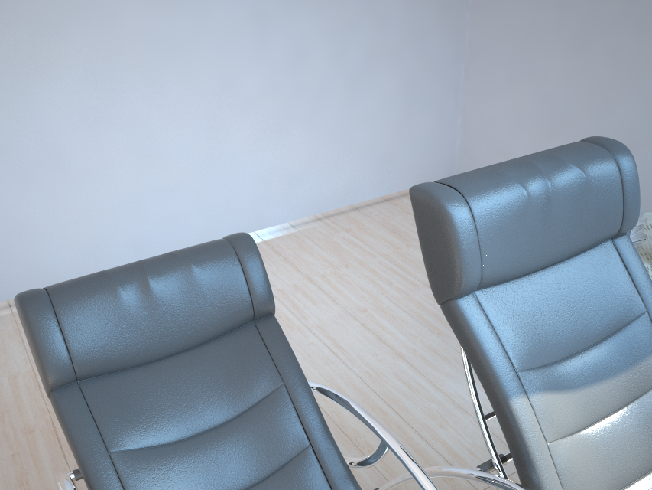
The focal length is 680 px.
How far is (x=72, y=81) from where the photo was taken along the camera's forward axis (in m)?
3.37

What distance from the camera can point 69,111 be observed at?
11.2ft

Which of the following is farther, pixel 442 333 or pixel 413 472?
pixel 442 333

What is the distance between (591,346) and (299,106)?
2597mm

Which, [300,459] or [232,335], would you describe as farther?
[232,335]

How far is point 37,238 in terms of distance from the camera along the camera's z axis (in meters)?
3.59

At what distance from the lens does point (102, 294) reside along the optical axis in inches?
77.3

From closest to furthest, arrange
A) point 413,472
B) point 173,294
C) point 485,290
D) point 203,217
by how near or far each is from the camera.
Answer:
point 413,472 < point 485,290 < point 173,294 < point 203,217

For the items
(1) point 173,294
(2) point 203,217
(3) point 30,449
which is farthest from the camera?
(2) point 203,217

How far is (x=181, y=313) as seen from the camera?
6.76 feet

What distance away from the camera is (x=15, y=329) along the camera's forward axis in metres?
3.45

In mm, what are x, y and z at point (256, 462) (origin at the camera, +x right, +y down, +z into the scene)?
(-199, 620, 1928)

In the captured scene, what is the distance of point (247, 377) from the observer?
80.7 inches

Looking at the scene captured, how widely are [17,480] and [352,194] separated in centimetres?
275

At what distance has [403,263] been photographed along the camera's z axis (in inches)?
156

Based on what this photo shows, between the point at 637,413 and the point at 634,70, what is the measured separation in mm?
2263

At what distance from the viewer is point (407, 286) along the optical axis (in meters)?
3.74

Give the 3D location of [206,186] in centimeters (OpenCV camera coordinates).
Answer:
(-70, -34, 399)

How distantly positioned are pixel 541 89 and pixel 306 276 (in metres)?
1.83

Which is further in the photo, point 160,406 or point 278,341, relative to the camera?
point 278,341

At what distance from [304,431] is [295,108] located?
253 cm

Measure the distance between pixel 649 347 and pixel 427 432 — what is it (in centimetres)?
102

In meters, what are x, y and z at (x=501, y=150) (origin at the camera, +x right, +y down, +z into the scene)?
(1.18, -0.63, 4.57)
